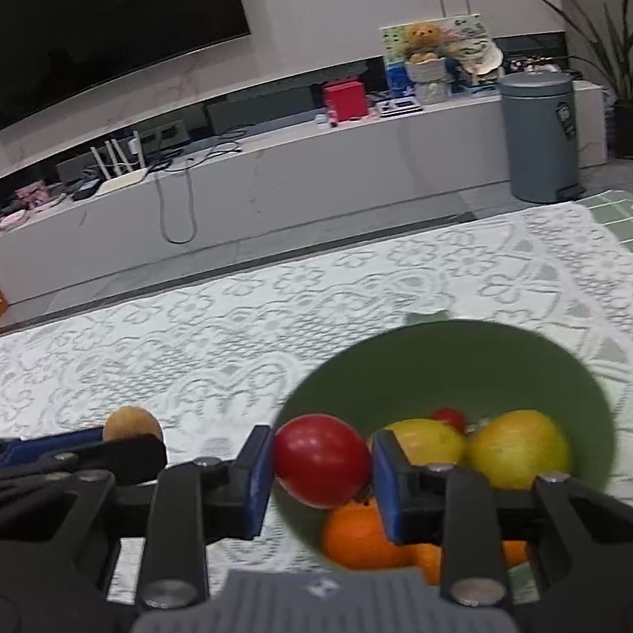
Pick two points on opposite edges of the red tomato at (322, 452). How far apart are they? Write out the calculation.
Actual size ≈ 2.6 cm
Endpoints: (322, 414), (322, 509)
Apparent size = 509 − 414 = 95 px
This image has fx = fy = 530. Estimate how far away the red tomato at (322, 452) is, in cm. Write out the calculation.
Depth = focal length × actual size / apparent size = 530 × 2.6 / 95 = 14.5 cm
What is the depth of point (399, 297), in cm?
55.1
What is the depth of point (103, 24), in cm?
159.0
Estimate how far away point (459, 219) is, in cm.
164.0
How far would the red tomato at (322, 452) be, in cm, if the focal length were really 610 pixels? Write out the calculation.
Depth = focal length × actual size / apparent size = 610 × 2.6 / 95 = 16.7 cm
